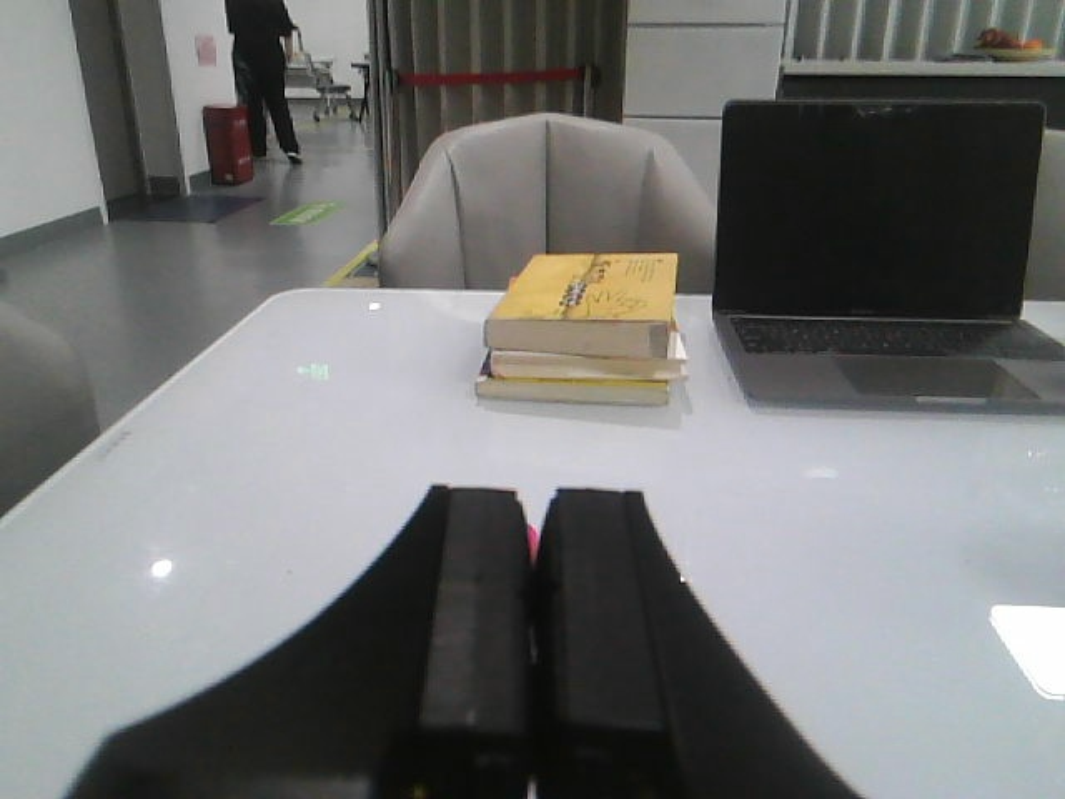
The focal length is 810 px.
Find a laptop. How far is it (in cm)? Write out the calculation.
Pixel: (874, 220)
Edge pixels: (718, 253), (1026, 257)
Span in pixels = sqrt((1026 - 718)^2 + (257 - 253)^2) = 308 px
True span ≈ 29.6 cm
Distance from the camera = focal length * true span / span in pixels = 810 * 29.6 / 308 = 77.8 cm
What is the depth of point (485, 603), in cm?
8.7
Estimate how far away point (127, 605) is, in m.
0.415
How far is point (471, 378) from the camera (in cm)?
69.2
